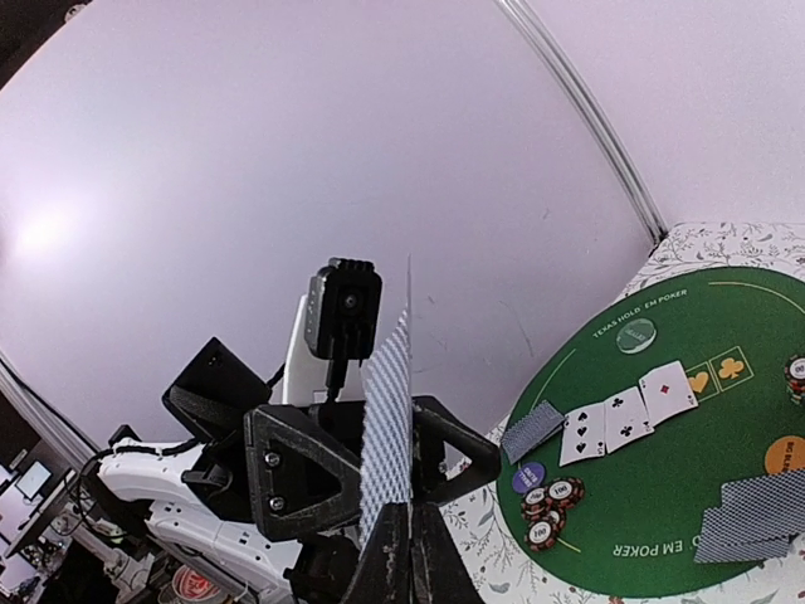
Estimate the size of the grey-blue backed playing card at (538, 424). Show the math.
Physical size ≈ 9.0 cm
Edges: (506, 452), (557, 410)
Apparent size = √((557 - 506)² + (452 - 410)²) = 66 px
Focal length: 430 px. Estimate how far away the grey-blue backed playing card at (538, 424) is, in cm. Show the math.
Distance from the camera = focal length · physical size / apparent size = 430 · 9.0 / 66 = 58.6 cm
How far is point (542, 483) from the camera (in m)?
0.471
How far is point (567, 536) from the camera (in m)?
0.388
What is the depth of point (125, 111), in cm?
47.9
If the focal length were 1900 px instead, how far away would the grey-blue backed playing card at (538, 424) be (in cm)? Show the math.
Distance from the camera = focal length · physical size / apparent size = 1900 · 9.0 / 66 = 259.1 cm
